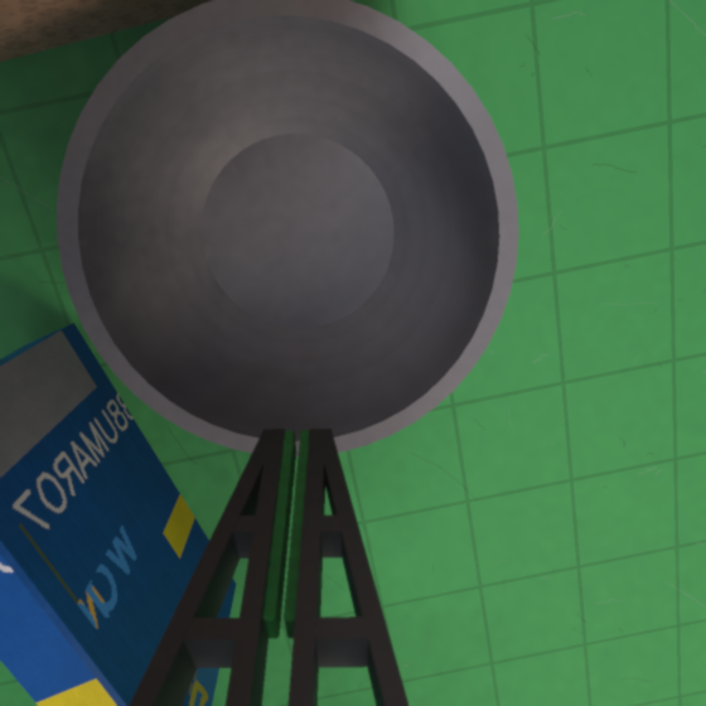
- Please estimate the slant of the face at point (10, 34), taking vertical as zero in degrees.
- 0°
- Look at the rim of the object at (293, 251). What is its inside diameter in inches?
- 3 inches
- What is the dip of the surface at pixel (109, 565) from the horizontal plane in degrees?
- 90°
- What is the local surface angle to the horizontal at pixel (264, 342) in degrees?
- 37°
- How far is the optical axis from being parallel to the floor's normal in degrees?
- 18°
